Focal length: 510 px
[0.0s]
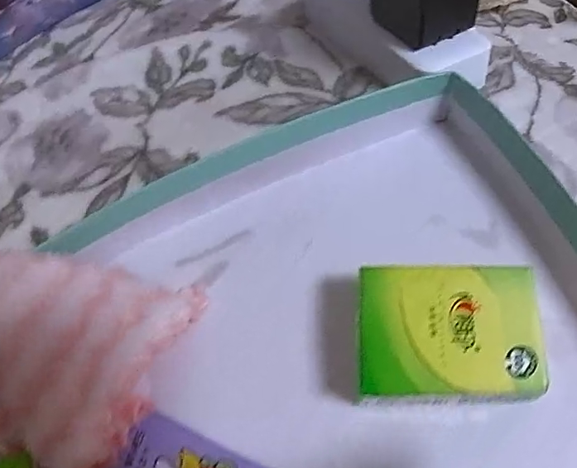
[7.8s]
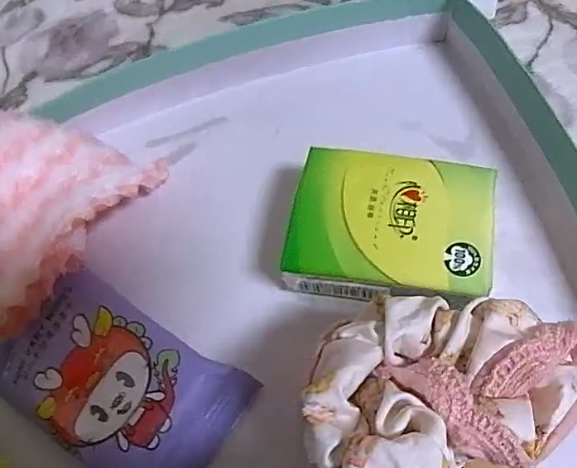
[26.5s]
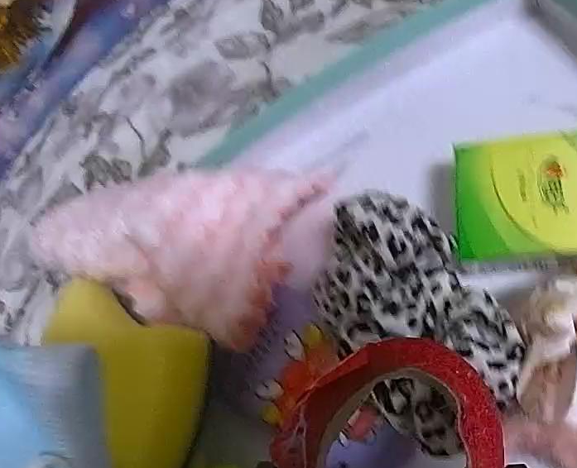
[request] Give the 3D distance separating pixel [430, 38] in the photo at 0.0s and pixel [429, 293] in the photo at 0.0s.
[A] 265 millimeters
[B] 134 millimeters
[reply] [B]
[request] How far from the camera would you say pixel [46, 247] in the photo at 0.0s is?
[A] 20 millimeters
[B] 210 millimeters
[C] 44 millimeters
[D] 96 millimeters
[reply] [B]
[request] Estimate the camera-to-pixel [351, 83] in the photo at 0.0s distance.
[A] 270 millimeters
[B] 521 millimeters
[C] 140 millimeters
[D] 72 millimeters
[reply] [A]
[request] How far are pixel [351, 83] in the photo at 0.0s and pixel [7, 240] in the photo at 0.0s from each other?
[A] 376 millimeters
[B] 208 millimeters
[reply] [B]
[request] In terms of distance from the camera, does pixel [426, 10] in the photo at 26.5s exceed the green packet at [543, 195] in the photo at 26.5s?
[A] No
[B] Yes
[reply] [B]
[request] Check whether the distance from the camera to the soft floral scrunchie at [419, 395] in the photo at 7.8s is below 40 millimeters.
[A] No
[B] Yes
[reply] [A]
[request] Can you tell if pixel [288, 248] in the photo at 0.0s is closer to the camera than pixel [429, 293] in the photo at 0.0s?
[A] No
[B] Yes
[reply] [A]
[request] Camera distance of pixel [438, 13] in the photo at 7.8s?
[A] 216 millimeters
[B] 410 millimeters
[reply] [A]
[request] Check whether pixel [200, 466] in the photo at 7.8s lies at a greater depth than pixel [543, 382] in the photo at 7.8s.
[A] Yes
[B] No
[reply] [A]
